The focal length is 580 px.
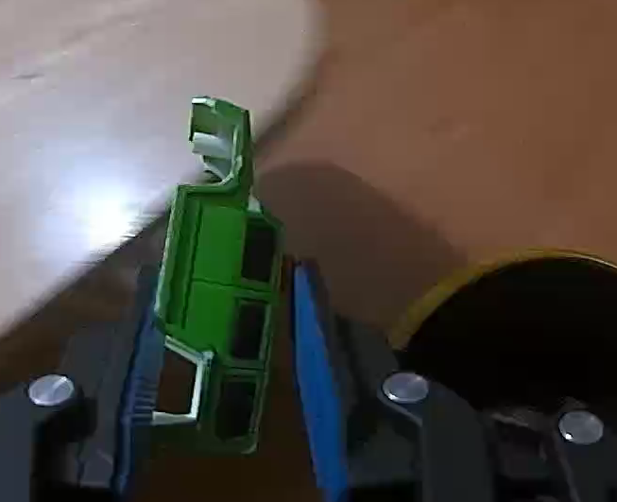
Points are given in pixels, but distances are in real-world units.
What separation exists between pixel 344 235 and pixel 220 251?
62.0 centimetres

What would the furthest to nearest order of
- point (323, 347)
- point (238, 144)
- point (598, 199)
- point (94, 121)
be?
point (598, 199), point (94, 121), point (238, 144), point (323, 347)

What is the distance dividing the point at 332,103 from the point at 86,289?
0.64 metres

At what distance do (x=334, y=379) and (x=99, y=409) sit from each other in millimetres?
36

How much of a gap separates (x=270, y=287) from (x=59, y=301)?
158 mm

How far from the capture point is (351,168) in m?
0.77

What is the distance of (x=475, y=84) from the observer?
0.80 m

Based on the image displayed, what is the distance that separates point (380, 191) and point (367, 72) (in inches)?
8.28

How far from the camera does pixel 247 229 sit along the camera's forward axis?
120 millimetres

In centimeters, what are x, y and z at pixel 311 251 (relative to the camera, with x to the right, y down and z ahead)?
(0.4, 0.1, 73.1)

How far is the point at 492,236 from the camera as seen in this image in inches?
27.22

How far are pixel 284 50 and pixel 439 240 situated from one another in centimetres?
46.9

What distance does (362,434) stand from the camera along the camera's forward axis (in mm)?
81

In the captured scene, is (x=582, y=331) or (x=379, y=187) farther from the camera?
(x=379, y=187)

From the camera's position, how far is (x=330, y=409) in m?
0.09

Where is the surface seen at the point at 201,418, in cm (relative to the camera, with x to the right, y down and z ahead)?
(-2.0, 3.3, 10.9)

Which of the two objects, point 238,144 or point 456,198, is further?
point 456,198

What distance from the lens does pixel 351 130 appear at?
80.1cm

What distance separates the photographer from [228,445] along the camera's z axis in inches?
4.36

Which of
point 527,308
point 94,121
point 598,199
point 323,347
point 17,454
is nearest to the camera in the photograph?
point 17,454

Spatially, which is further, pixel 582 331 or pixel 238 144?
pixel 582 331

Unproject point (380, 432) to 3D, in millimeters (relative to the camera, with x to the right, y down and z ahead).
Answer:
(11, 27, 82)

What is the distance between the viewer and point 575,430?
0.08m
